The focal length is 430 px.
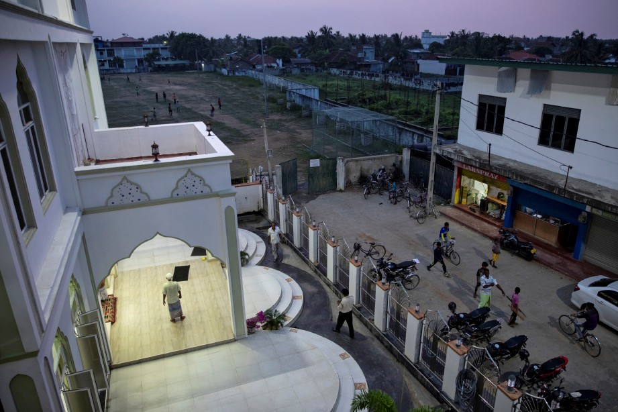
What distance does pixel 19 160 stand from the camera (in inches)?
233

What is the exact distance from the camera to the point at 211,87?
215ft

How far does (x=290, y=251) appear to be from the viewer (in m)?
16.3

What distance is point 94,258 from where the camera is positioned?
8.98 m

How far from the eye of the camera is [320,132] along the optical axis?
2688 centimetres

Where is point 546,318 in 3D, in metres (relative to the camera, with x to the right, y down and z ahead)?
(6.71, 3.18, 12.20)

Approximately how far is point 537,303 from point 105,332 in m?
11.8

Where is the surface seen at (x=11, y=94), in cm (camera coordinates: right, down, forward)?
(-409, -153, 592)

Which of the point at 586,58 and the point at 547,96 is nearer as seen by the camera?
the point at 547,96

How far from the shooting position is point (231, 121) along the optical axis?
40438 mm

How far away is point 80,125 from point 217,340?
631 centimetres

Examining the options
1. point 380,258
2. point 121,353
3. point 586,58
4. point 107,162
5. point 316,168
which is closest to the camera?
point 121,353

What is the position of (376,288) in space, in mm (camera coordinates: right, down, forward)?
(1739, 2109, 11078)

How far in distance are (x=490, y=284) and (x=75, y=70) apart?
1274 cm

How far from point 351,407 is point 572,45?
3303 inches

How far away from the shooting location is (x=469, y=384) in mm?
8648

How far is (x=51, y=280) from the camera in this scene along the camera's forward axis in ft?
19.3

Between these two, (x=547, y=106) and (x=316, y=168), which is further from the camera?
(x=316, y=168)

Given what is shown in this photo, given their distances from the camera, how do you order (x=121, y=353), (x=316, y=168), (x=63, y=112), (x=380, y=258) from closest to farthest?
(x=63, y=112)
(x=121, y=353)
(x=380, y=258)
(x=316, y=168)

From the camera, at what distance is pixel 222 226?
32.0ft

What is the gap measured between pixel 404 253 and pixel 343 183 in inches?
280

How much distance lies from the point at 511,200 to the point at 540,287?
14.6ft

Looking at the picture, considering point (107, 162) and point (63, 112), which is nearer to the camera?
point (63, 112)
